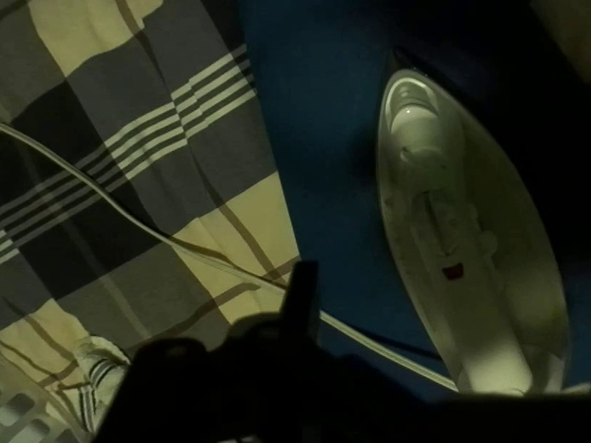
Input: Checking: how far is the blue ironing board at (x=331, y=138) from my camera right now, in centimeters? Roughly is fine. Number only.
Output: 41
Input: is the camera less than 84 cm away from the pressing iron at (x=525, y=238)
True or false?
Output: True
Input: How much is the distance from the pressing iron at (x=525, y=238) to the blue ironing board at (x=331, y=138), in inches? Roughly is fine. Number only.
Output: 6
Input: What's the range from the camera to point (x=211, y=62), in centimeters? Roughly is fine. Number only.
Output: 43
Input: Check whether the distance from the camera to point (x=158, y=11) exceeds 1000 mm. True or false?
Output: False
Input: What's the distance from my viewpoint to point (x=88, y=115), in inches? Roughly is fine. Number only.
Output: 19
